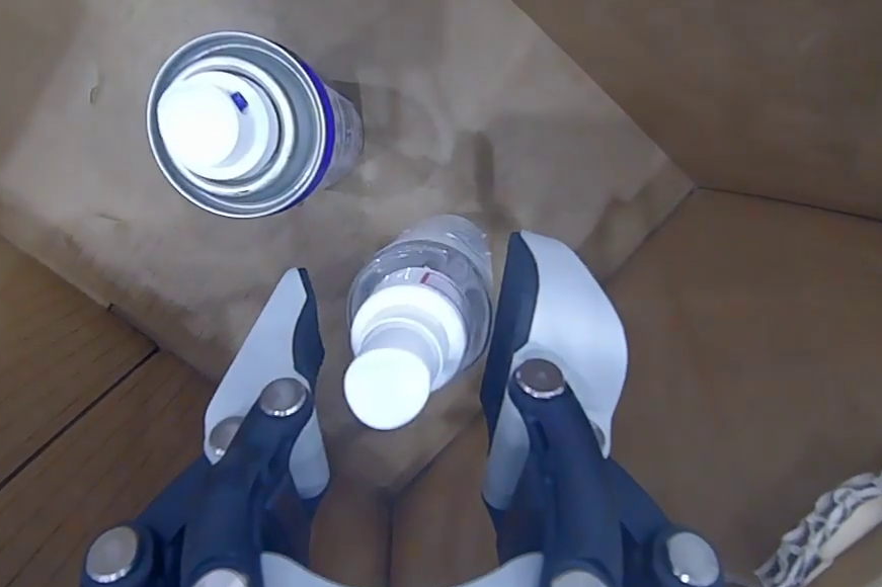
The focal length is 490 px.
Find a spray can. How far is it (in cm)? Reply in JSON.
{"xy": [247, 130], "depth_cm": 10.6}
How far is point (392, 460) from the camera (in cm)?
25.4
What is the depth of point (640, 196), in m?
0.223
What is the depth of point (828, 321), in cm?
12.9
